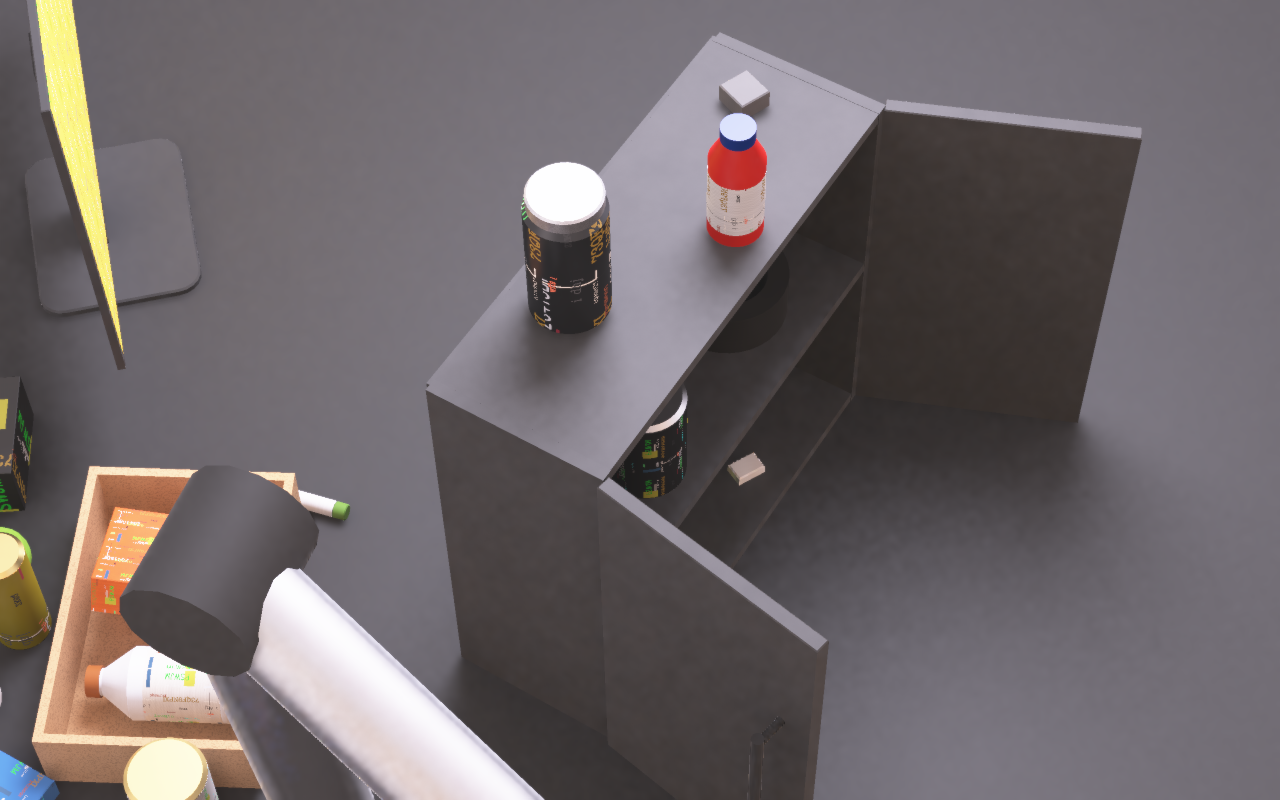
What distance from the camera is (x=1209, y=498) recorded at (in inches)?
98.43

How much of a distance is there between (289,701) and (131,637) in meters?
0.68

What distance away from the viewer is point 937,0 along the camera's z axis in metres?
2.90

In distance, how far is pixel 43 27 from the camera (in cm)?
224.4

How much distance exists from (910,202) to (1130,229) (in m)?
0.47

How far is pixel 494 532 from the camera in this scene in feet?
7.12

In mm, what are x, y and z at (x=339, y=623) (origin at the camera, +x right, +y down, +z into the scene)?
(-213, 158, 1785)

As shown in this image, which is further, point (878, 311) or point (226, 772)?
point (878, 311)

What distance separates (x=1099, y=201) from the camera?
2.28 metres

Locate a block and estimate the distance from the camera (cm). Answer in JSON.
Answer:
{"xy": [744, 94], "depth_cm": 221.1}

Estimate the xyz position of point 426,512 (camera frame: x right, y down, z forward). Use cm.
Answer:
(-21.2, 11.1, 250.0)

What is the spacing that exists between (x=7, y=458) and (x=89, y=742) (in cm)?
33.8

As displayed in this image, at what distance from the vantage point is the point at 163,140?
2.78 meters

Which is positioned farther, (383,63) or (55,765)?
(383,63)

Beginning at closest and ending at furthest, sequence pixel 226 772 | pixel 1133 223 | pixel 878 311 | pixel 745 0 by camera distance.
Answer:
pixel 226 772, pixel 878 311, pixel 1133 223, pixel 745 0

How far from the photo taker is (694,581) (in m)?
1.98

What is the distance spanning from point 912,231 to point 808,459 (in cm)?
29.3

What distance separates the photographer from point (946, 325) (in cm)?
245.8
